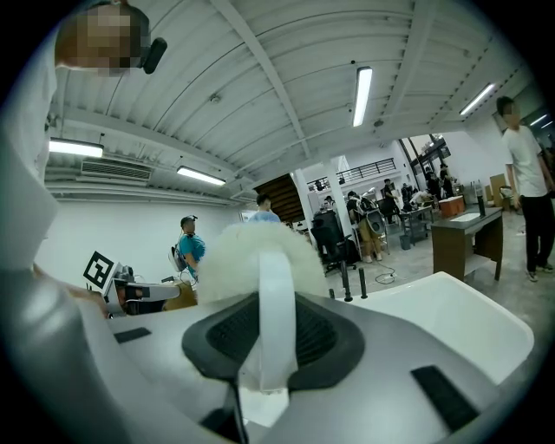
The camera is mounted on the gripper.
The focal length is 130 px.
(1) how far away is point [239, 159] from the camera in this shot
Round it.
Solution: About 9 feet
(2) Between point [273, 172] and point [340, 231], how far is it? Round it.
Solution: About 8 feet
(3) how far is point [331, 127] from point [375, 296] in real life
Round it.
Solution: About 10 feet
